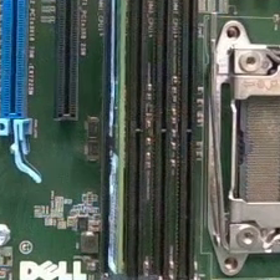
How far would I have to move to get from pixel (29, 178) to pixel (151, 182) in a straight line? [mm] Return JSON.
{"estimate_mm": 49}
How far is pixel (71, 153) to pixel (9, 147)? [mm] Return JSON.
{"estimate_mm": 25}
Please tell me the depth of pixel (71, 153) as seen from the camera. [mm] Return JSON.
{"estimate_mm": 198}
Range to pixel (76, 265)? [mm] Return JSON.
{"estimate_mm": 201}
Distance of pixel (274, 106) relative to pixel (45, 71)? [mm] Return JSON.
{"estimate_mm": 95}
